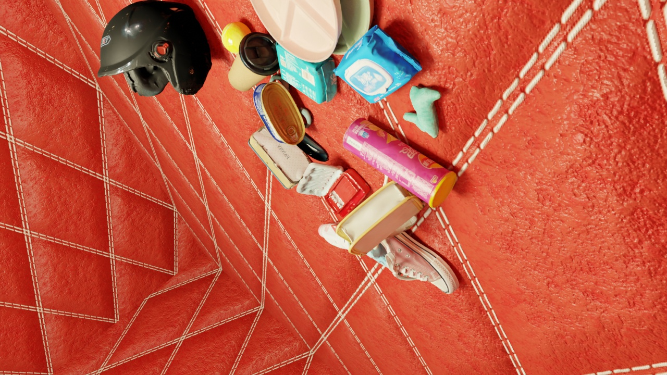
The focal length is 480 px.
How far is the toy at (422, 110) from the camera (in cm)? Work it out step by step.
Edges: (432, 88), (432, 137)
Real size across the line of sight ~ 7.7 cm
Size in the image = 137 - 88 = 49 px
Distance from the camera = focal length * real size / size in the image = 480 * 7.7 / 49 = 75.4 cm
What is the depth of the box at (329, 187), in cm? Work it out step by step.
Edges: (306, 167), (362, 201)
Real size across the line of sight ~ 15.7 cm
Size in the image = sqrt((362 - 306)**2 + (201 - 167)**2) = 66 px
Distance from the camera = focal length * real size / size in the image = 480 * 15.7 / 66 = 114.2 cm
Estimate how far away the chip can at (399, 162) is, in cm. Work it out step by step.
Edges: (349, 125), (448, 193)
Real size across the line of sight ~ 21.7 cm
Size in the image = sqrt((448 - 349)**2 + (193 - 125)**2) = 120 px
Distance from the camera = focal length * real size / size in the image = 480 * 21.7 / 120 = 86.8 cm
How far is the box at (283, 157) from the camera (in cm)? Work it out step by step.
Edges: (259, 128), (301, 178)
Real size across the line of sight ~ 16.6 cm
Size in the image = sqrt((301 - 259)**2 + (178 - 128)**2) = 65 px
Distance from the camera = focal length * real size / size in the image = 480 * 16.6 / 65 = 122.6 cm
